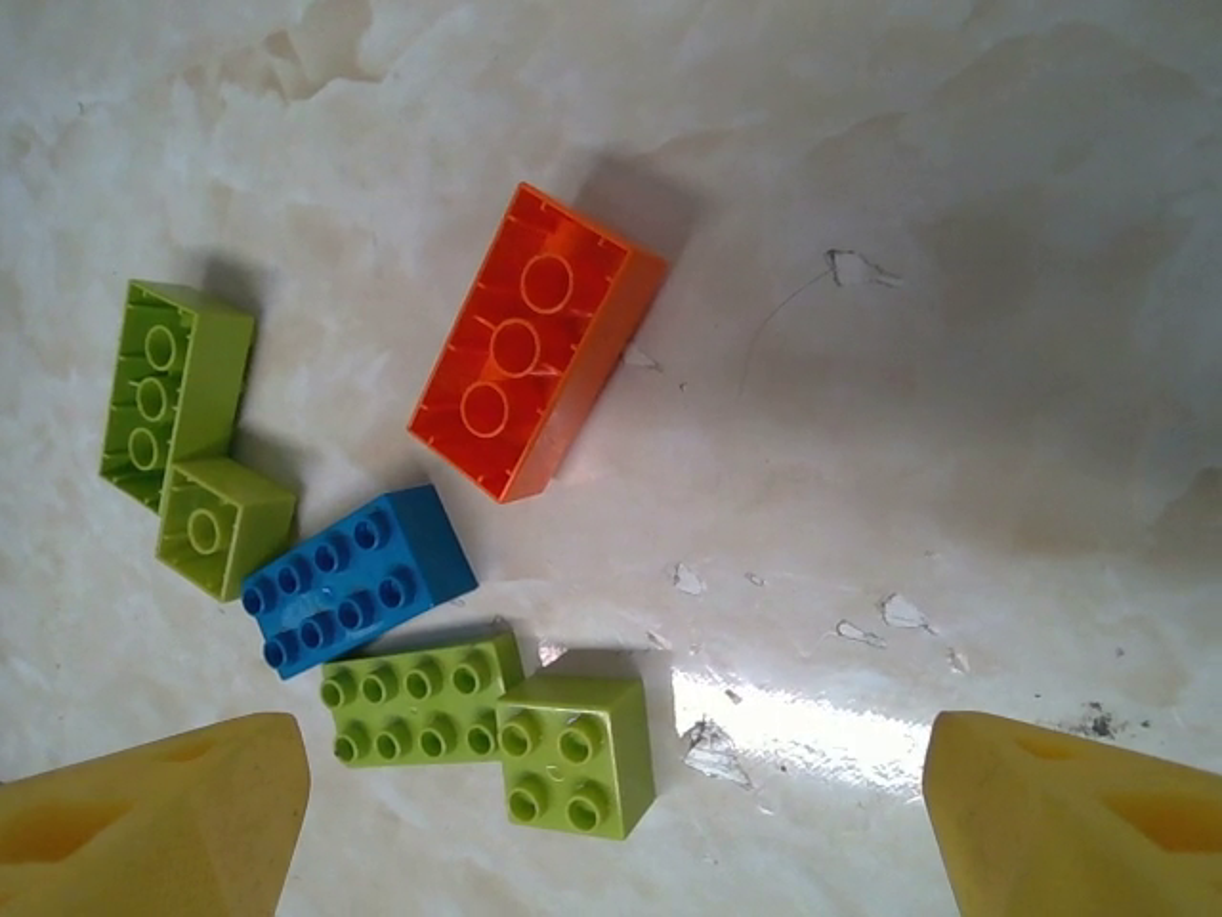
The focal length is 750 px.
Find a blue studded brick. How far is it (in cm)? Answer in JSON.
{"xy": [358, 579], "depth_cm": 19.7}
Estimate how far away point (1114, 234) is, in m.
0.14
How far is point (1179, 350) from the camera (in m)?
0.13
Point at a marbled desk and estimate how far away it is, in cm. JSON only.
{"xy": [917, 230], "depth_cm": 14.9}
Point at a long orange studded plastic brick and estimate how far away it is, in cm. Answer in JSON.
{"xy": [539, 342], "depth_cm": 16.4}
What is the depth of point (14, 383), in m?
0.29
